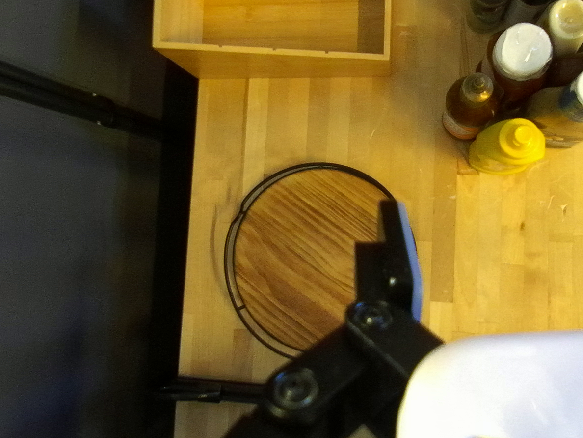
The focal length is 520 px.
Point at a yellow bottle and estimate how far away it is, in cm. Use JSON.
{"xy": [508, 145], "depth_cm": 51.7}
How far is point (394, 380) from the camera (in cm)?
9.4
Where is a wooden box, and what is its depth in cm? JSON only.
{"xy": [272, 5], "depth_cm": 70.1}
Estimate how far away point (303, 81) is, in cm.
69.6
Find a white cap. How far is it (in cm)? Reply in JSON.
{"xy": [524, 46], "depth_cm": 51.1}
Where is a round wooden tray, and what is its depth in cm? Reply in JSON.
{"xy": [308, 214], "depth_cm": 65.4}
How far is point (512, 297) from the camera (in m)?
0.634
